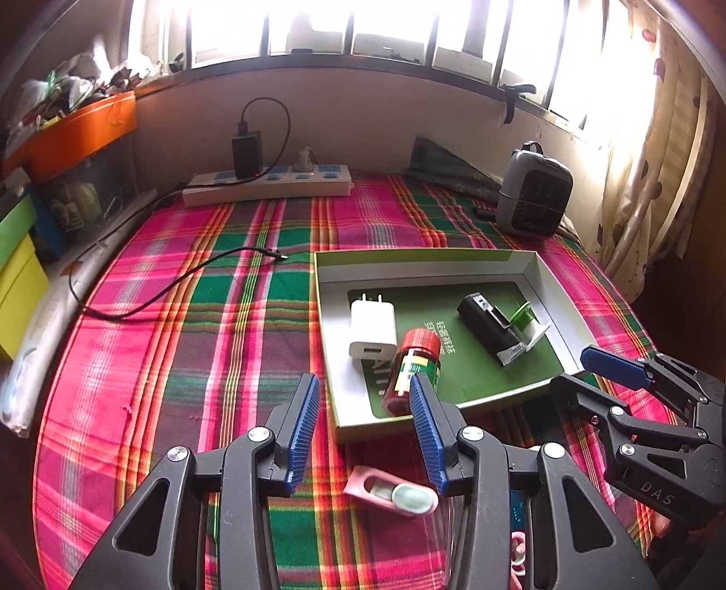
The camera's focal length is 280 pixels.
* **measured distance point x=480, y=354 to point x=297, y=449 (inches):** 7.1
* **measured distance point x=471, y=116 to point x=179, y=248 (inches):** 20.5
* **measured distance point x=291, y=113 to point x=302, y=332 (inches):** 15.2
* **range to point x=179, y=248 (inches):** 10.7
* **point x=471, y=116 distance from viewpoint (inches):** 15.8
